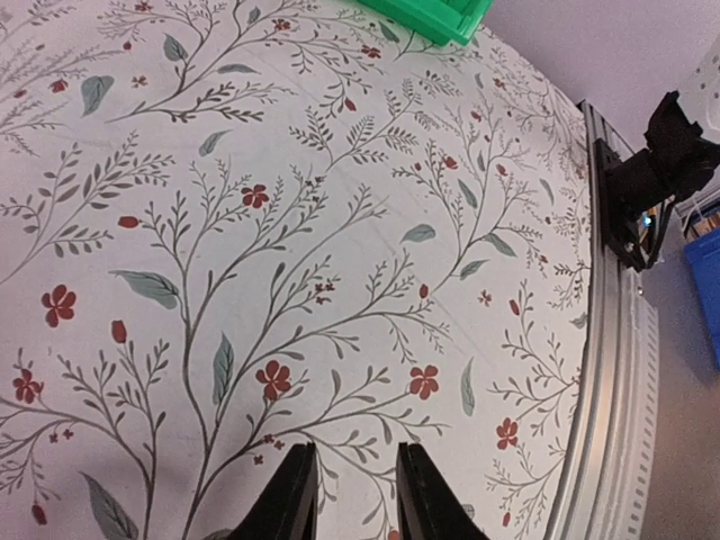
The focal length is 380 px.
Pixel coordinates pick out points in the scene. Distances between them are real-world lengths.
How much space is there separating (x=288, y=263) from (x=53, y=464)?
135 mm

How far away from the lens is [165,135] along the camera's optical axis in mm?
173

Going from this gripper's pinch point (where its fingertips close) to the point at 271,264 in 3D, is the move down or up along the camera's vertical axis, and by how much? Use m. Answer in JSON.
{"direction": "up", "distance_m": 0.052}

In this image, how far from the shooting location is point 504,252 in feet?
0.801

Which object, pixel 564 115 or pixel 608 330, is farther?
pixel 564 115

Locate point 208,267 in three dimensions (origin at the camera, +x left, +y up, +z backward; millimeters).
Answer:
(64, -1, -158)

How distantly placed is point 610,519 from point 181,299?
310mm

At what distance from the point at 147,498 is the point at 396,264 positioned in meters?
0.160

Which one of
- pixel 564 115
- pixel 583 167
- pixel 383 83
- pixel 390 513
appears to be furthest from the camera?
pixel 564 115

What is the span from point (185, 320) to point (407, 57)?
0.914 ft

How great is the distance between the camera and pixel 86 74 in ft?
0.539

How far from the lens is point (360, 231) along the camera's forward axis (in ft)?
0.656

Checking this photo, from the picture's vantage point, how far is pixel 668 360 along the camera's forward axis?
0.998 ft

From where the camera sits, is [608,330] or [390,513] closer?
[390,513]

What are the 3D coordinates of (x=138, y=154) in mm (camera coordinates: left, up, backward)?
(107, 54, -163)

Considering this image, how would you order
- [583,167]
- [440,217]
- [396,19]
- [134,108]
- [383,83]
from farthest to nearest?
[583,167] → [396,19] → [383,83] → [440,217] → [134,108]

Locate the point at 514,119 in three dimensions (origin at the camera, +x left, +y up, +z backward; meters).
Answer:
(-0.155, 0.142, -0.336)

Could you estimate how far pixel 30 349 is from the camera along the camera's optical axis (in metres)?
0.111

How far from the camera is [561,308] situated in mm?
250

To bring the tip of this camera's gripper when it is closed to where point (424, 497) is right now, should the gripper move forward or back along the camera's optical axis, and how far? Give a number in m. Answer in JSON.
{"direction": "back", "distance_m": 0.028}

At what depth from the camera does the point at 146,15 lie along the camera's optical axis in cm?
19.9

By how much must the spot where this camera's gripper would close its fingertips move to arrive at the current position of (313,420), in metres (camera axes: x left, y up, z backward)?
(0.018, -0.013, -0.057)

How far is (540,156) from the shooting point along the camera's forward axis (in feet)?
1.073

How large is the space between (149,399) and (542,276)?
0.827 ft

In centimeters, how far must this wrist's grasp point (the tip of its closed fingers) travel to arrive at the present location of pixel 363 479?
6.8

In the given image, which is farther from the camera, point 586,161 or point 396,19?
point 586,161

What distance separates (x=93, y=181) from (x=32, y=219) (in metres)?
0.035
